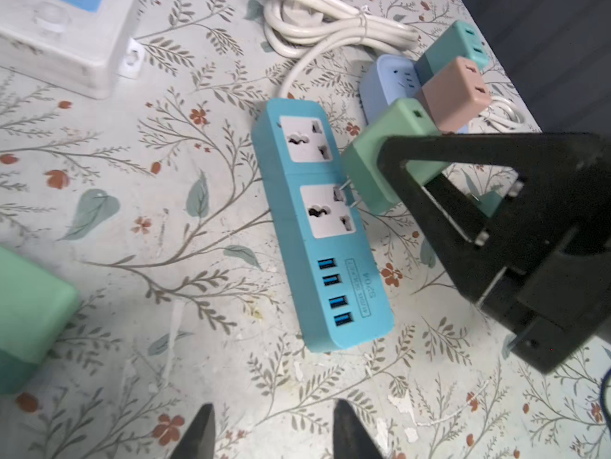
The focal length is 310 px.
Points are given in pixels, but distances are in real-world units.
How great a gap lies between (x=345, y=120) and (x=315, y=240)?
5.61 inches

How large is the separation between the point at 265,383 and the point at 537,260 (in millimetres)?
139

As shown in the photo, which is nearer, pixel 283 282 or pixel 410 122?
pixel 410 122

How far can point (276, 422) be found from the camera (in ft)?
0.56

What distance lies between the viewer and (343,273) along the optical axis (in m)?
0.19

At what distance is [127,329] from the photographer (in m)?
0.15

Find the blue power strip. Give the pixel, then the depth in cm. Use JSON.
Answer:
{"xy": [325, 261], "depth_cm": 18.9}

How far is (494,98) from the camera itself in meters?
0.43

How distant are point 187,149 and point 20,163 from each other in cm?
9.0

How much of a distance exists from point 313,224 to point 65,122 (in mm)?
158

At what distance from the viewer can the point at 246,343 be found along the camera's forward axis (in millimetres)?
178

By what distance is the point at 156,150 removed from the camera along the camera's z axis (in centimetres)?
19.2

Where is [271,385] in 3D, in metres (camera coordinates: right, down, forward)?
(-0.021, 0.085, 0.176)

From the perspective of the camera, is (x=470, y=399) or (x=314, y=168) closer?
(x=314, y=168)

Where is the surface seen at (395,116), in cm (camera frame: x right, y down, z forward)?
(4.4, -5.2, 16.3)

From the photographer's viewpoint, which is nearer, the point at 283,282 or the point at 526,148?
the point at 526,148

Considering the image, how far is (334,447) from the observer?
3.65 inches

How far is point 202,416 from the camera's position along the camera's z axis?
81mm

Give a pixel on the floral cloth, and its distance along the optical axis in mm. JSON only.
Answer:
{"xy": [118, 108], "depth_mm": 190}
